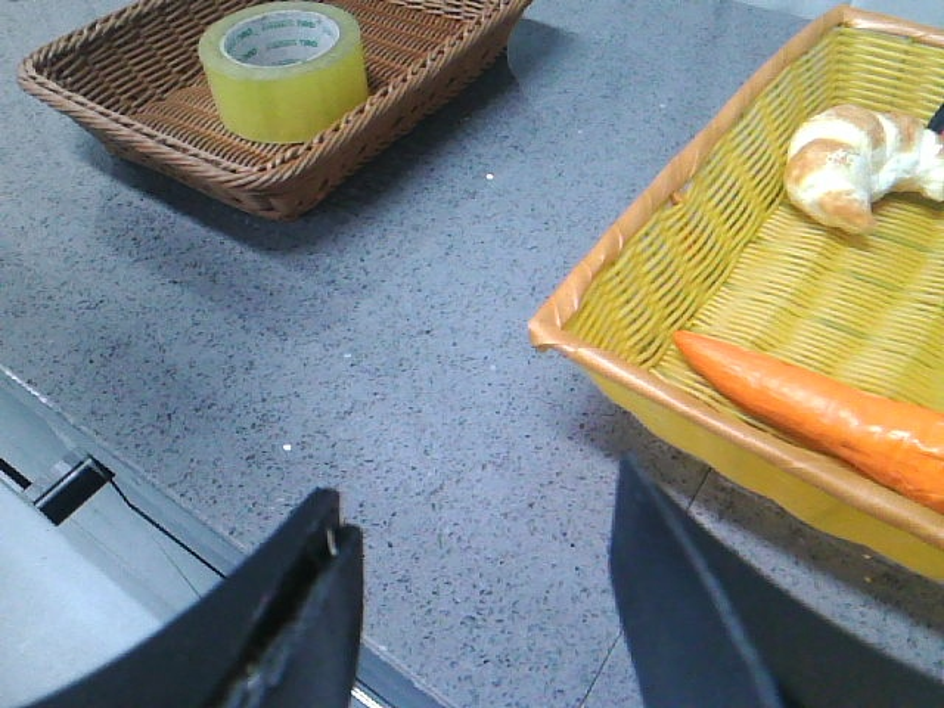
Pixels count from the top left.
From the camera's view, which side of the gripper, left or right, is the same side the croissant @ (853, 154) is on? Answer: right
If the camera pans left, will the croissant @ (853, 154) drift toward the middle of the frame? Answer: no
